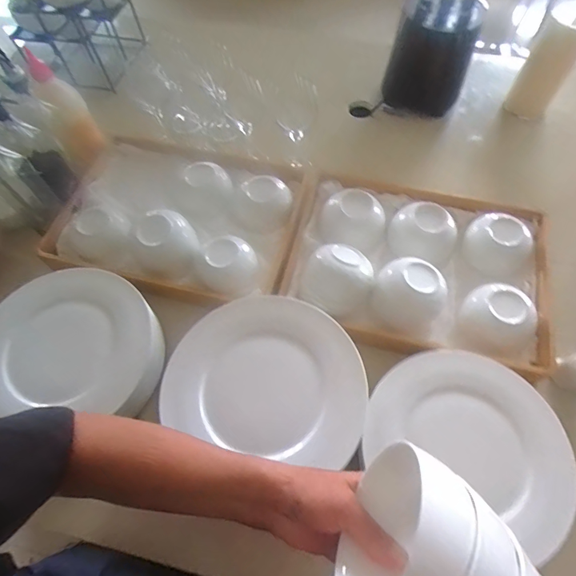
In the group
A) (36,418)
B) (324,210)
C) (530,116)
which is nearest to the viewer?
(36,418)

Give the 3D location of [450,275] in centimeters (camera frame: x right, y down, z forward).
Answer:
(27.2, -2.2, 65.2)

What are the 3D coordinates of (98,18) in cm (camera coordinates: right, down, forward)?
(-42.6, -60.4, 86.8)

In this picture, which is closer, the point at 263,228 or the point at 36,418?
the point at 36,418

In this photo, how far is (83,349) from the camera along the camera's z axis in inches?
21.81

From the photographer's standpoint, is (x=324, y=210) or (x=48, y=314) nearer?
(x=48, y=314)

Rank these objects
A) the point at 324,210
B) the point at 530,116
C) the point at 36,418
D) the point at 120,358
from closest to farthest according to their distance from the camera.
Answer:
the point at 36,418
the point at 120,358
the point at 324,210
the point at 530,116

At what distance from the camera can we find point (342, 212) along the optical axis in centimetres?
64.4

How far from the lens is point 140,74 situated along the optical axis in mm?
844

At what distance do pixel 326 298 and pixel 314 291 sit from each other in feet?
0.066

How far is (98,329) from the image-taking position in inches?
22.24

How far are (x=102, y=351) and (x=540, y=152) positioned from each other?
0.962 metres

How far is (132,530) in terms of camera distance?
545 millimetres

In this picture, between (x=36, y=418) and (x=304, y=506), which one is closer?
(x=304, y=506)

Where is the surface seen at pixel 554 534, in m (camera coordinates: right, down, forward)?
(0.300, 0.277, 0.436)

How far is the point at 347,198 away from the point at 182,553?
60.6 centimetres

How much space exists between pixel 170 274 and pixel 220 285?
0.306ft

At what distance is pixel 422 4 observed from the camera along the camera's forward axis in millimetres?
717

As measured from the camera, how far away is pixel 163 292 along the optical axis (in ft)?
2.074

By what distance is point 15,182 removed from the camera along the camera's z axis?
65.4 centimetres

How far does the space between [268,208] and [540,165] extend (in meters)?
0.642

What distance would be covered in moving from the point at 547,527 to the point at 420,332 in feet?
0.868

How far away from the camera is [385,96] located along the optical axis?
83.3 centimetres
